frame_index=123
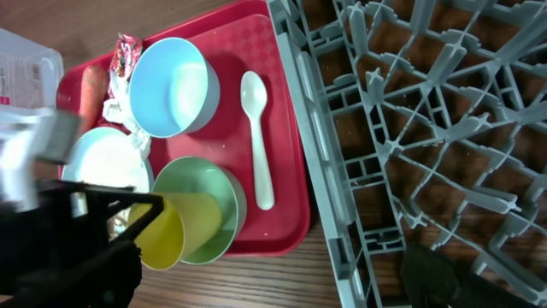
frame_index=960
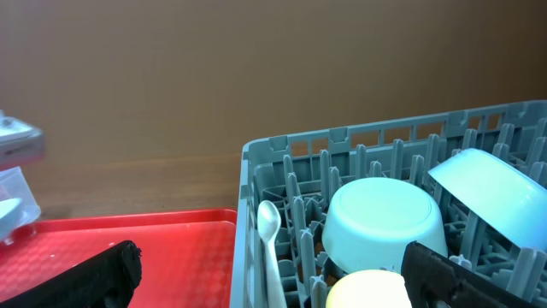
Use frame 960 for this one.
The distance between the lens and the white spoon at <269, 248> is 12.0 inches.
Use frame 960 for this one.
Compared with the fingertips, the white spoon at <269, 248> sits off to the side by 0.1 inches to the left.
